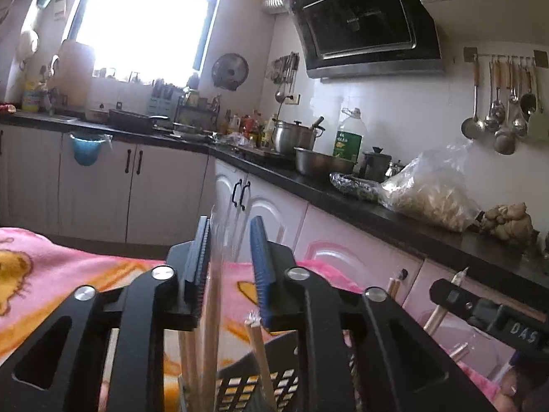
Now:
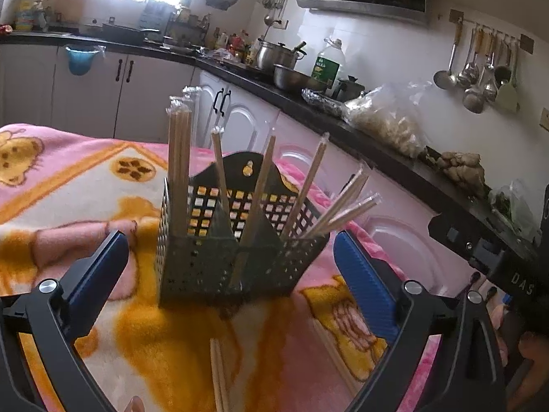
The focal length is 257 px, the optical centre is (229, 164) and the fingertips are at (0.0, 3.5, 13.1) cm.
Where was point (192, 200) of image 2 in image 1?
[221, 393]
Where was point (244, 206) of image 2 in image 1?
[293, 381]
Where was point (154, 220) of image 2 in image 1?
[171, 382]
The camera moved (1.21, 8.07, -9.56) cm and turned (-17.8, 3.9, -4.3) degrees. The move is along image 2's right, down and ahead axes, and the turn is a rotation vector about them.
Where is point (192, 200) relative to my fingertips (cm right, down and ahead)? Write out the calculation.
Match in image 1: (221, 393)
Lens distortion: too large to triangulate
Estimated depth ≈ 27.5 cm
Right of the camera = (x - centre x) * depth / focal length = (192 - 229) * 27.5 / 257 = -4.0 cm
Down from the camera = (y - centre y) * depth / focal length = (200 - 164) * 27.5 / 257 = 3.9 cm
From the fingertips = (right, down, depth) - fingertips = (-4.0, 3.9, 27.5) - (0.0, 3.5, 13.1) = (-4.0, 0.4, 14.4) cm
Between the fingers? no
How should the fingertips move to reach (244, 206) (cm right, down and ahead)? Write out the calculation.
Match in image 1: (293, 381)
Lens distortion: too large to triangulate
Estimated depth ≈ 30.1 cm
Right of the camera = (x - centre x) * depth / focal length = (244 - 229) * 30.1 / 257 = 1.8 cm
Down from the camera = (y - centre y) * depth / focal length = (206 - 164) * 30.1 / 257 = 4.9 cm
From the fingertips = (right, down, depth) - fingertips = (1.8, 4.9, 30.1) - (0.0, 3.5, 13.1) = (1.8, 1.4, 17.0) cm
Between the fingers? no
